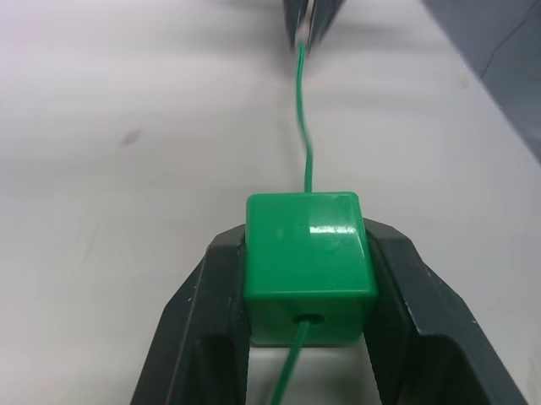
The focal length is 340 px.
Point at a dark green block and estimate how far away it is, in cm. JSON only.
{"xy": [309, 256], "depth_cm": 7.4}
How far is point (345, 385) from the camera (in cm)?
8.2
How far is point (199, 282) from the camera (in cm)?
6.6
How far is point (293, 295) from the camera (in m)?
0.070
